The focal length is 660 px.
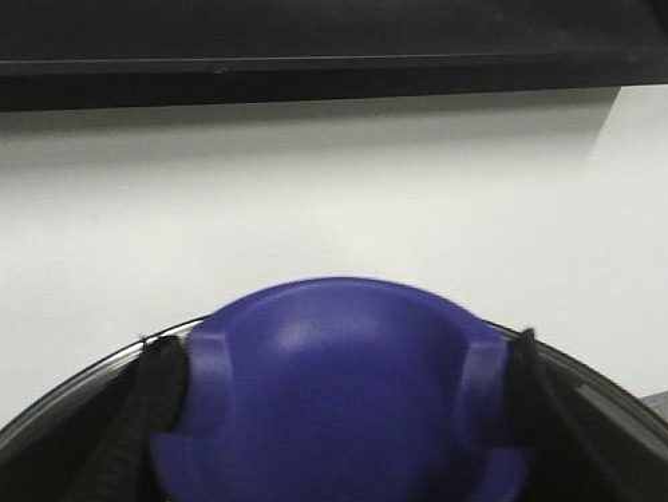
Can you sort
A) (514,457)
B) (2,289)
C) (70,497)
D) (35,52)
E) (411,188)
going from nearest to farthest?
(70,497)
(514,457)
(35,52)
(2,289)
(411,188)

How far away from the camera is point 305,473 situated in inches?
4.26

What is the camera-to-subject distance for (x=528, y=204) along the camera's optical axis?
0.48 metres

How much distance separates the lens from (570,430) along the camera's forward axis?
0.286 ft

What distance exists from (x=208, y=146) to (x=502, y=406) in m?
0.30

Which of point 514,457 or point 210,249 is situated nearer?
point 514,457

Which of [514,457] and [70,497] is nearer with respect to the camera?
[70,497]

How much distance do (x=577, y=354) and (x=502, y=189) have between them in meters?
0.18

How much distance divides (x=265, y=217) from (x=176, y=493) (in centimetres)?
32.8

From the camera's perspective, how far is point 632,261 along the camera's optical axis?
1.799ft

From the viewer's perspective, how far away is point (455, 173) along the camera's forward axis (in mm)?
452

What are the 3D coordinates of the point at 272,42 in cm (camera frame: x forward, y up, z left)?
(31.7, 10.2, 3.0)

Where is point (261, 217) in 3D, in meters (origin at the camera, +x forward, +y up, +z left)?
(0.411, 0.021, 0.045)

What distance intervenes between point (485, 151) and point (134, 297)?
0.821 ft

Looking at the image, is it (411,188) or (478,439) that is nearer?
(478,439)

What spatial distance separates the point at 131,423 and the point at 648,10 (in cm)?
42.3

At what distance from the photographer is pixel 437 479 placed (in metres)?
0.11

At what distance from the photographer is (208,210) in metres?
0.40

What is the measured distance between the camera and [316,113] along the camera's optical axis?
1.305 ft

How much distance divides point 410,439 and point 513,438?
0.054 feet

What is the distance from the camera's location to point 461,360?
0.11m

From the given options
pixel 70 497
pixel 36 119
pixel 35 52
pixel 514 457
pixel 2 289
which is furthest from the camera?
pixel 2 289

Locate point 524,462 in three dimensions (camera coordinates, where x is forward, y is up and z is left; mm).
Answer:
(101, -31, -28)
